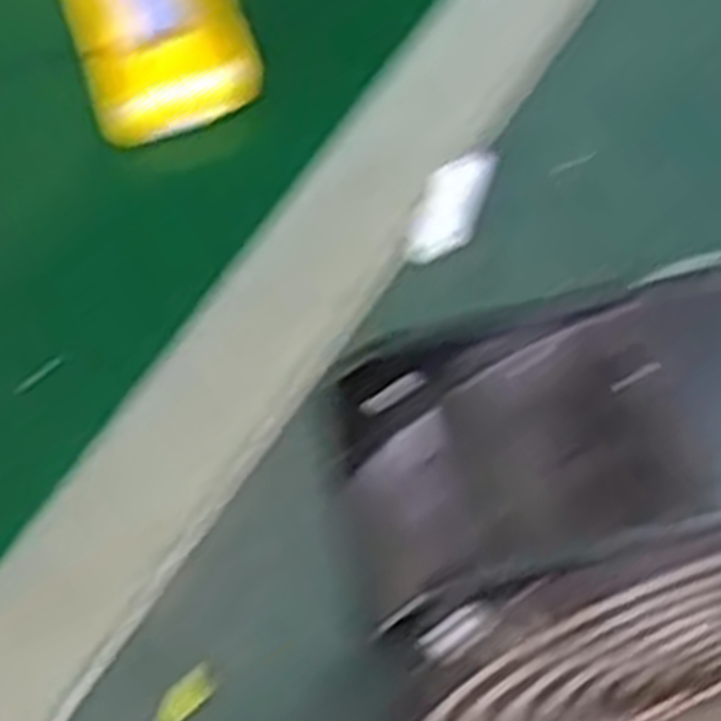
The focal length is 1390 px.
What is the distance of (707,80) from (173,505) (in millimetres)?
236

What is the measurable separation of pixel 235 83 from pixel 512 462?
255 millimetres

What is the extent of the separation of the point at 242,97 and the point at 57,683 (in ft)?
0.677

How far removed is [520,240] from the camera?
446 millimetres

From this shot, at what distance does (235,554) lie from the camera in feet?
1.272

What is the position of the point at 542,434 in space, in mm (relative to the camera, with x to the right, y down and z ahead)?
(33, 13, 252)

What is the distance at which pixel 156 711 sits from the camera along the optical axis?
1.204ft

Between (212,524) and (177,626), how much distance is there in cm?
3.1

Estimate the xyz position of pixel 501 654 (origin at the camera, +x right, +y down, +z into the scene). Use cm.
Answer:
(2.5, 5.2, 24.8)

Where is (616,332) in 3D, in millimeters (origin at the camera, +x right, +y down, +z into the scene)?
(47, -5, 254)

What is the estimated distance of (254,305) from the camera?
42.9 cm

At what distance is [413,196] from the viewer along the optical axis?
0.448 m

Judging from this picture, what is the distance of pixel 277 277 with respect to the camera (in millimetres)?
431

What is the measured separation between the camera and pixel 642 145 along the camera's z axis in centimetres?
46.6

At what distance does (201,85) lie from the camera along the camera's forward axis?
0.466 meters

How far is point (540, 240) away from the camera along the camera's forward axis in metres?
0.447
